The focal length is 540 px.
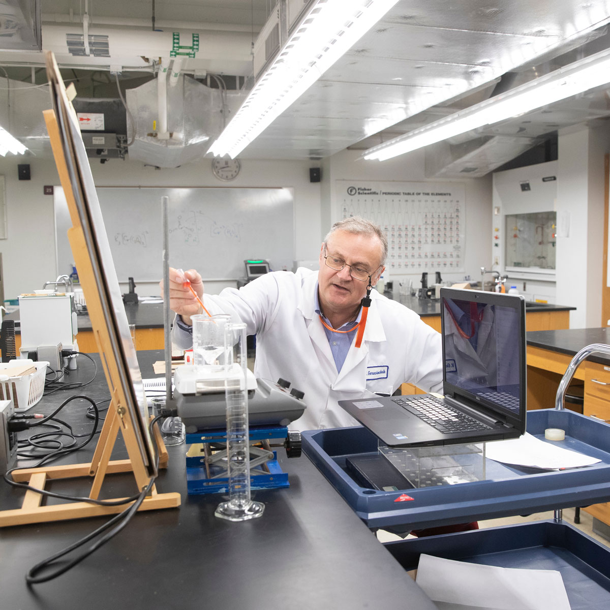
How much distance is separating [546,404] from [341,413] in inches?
97.8

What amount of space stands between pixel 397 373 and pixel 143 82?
5387 mm

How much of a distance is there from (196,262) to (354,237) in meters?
4.93

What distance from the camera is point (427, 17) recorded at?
2.35 meters

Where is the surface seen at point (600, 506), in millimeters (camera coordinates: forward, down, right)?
(2500, 940, 1376)

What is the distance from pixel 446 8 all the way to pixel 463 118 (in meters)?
1.49

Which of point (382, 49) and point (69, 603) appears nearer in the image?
point (69, 603)

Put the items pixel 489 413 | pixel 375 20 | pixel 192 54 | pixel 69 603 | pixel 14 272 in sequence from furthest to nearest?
pixel 14 272, pixel 192 54, pixel 375 20, pixel 489 413, pixel 69 603

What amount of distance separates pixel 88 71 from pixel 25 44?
3338 millimetres

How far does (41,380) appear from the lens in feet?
5.81

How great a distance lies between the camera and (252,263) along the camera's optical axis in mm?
6500

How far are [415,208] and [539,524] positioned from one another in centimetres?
610

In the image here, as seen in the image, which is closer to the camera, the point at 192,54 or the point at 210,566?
the point at 210,566

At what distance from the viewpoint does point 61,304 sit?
247 centimetres

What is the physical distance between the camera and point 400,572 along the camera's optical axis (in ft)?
2.52

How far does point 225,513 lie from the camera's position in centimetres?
92

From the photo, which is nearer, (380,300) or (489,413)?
(489,413)

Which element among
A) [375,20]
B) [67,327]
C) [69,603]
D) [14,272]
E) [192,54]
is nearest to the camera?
[69,603]

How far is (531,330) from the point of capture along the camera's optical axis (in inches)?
184

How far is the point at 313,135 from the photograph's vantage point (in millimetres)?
5070

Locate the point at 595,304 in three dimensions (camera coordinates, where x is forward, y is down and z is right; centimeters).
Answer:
(553, 0, 299)

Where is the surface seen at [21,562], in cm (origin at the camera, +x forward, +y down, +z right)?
(79, 38, -42)

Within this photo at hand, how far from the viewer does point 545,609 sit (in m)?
1.00
